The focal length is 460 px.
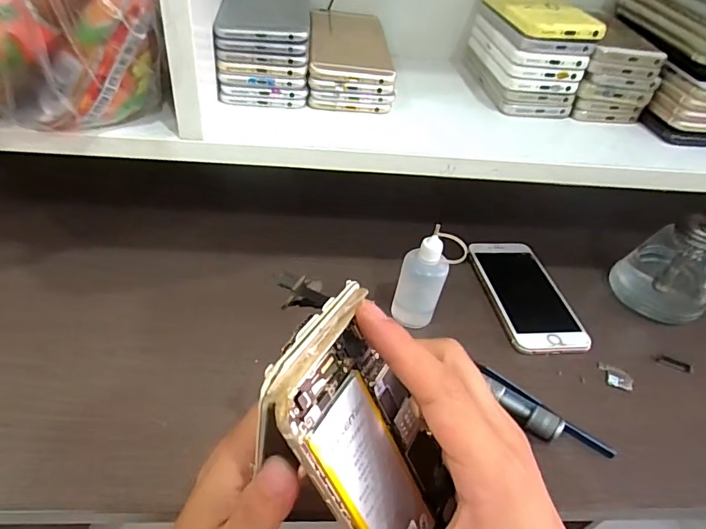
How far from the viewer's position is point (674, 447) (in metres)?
0.331

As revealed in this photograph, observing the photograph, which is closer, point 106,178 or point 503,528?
point 503,528

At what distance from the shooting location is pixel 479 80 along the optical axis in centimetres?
43.8

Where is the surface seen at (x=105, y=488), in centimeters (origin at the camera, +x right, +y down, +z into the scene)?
(-15.0, 13.6, 26.1)

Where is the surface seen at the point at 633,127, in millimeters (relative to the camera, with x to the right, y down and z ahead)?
(225, -109, 395)

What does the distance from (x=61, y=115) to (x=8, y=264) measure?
175 millimetres

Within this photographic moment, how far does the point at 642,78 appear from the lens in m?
0.380

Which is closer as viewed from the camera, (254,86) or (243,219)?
(254,86)

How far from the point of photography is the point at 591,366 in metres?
0.382

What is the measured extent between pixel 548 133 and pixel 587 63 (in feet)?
0.181

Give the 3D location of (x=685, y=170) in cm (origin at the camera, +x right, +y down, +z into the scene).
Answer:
(23.8, -6.6, 35.4)

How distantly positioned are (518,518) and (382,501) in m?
0.049

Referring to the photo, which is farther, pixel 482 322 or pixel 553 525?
pixel 482 322

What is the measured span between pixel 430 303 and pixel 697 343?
0.784ft

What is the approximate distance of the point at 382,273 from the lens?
428mm

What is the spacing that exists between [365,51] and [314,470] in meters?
0.404

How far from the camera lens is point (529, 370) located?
36.9 cm

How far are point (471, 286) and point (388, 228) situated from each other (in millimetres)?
126

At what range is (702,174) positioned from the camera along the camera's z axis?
35.3cm

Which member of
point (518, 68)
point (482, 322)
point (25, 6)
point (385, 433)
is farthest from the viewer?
point (482, 322)

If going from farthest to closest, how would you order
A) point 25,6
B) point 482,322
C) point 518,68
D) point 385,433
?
1. point 482,322
2. point 518,68
3. point 25,6
4. point 385,433

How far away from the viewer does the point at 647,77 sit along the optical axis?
37.9 cm

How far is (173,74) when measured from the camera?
28.0 centimetres
